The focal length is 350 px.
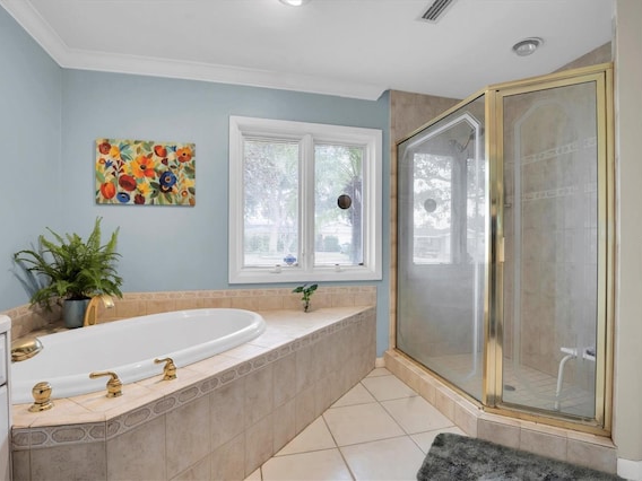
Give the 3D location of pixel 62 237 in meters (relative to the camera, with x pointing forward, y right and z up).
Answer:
(2.39, -1.78, 0.02)

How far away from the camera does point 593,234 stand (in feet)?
5.72

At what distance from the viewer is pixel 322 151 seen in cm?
299

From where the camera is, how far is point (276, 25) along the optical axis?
2084 mm

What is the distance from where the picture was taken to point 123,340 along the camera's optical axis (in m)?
2.14

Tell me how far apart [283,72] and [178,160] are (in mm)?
1045

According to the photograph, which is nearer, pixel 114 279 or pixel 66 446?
pixel 66 446

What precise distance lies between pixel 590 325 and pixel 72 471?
2263mm

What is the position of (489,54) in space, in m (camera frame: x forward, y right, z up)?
(2.42, 1.18, 1.30)

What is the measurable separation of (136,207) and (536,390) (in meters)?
2.81

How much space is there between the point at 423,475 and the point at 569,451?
731 mm

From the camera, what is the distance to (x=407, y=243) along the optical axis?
289 centimetres

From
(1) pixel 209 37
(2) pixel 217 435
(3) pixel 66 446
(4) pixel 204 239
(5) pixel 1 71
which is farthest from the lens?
(4) pixel 204 239

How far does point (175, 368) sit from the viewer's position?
1445 mm

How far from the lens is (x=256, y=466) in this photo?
167 centimetres

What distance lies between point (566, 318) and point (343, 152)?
2.02 metres

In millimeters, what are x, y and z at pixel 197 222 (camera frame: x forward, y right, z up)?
(2624, -935, 133)

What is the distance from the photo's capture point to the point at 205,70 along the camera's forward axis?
2.57 m

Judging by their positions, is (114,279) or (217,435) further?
(114,279)

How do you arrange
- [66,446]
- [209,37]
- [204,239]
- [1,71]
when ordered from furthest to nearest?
[204,239]
[209,37]
[1,71]
[66,446]

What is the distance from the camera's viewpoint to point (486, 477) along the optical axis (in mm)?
1581

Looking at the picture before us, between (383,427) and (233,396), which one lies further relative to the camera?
(383,427)

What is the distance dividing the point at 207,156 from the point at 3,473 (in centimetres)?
209
